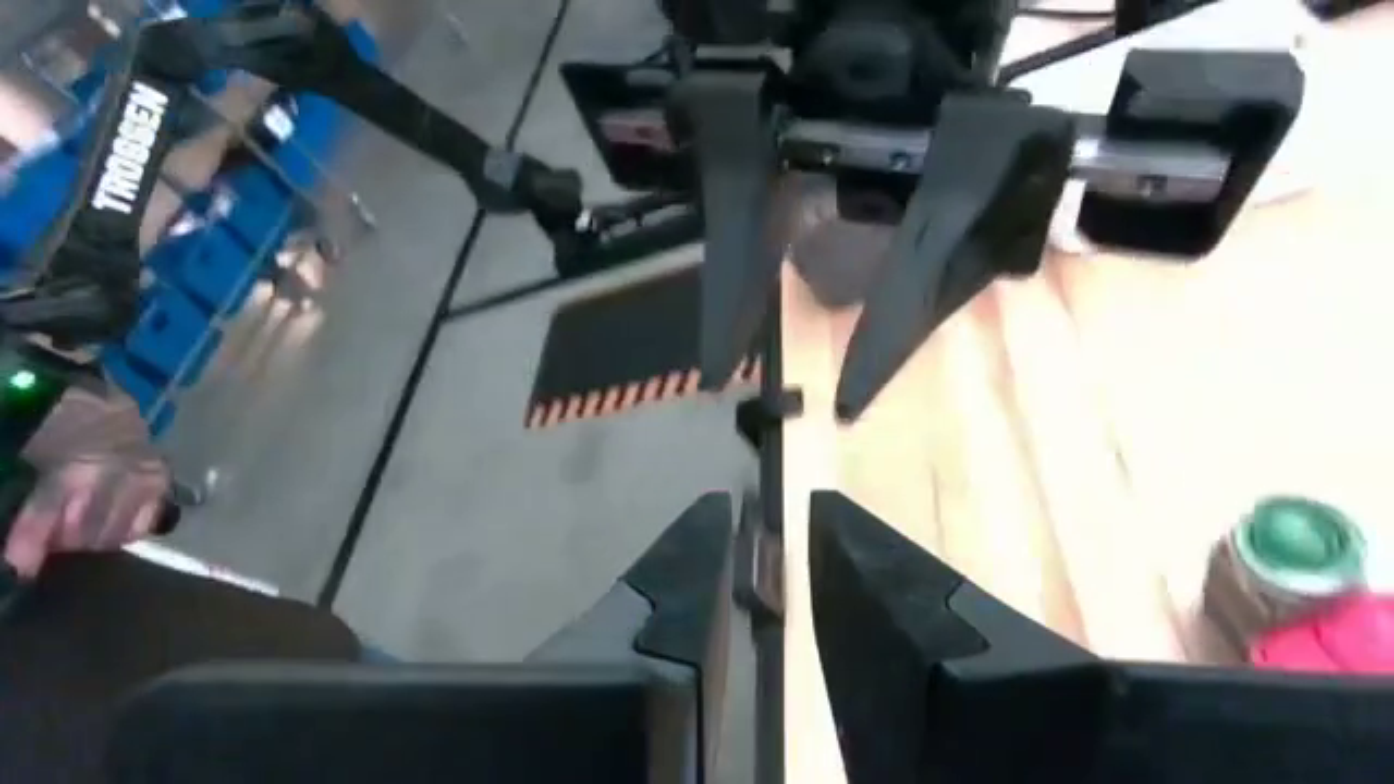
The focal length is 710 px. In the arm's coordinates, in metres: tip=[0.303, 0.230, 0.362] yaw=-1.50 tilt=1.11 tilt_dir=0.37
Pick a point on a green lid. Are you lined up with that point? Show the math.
Green lid: at (1299, 543)
Going straight down, the gripper lands: below the picture
Error right in the picture ≈ 0.121 m
Error up in the picture ≈ 0.082 m
Picture right, in the arm's axes = (cos(yaw), sin(yaw)) = (cos(-1.50), sin(-1.50)) = (0.071, -0.997)
Picture up, in the arm's axes = (-sin(yaw), cos(yaw)) = (0.997, 0.071)
Move = error right × picture right + error up × picture up = 0.121 × (0.071, -0.997) + 0.082 × (0.997, 0.071) = (0.090, -0.115) m
Goal = tip + move = (0.303, 0.230) + (0.090, -0.115) = (0.393, 0.115) m
Length of the move = √(0.090² + (-0.115)²) = 0.146 m
Lined up (within 0.02 m)? 0.146 ≥ 0.02, so no
